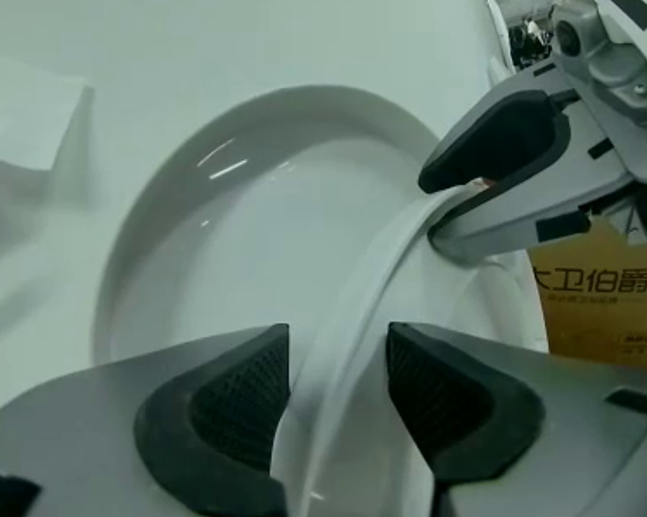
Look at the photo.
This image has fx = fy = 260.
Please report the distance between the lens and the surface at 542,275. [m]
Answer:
0.555 m
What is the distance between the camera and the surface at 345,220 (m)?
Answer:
0.187 m
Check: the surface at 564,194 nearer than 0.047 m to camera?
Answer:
no
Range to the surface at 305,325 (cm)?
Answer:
16.7 cm
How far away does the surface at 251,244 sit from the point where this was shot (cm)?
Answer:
14.3 cm
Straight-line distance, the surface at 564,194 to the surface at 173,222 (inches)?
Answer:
6.5 in
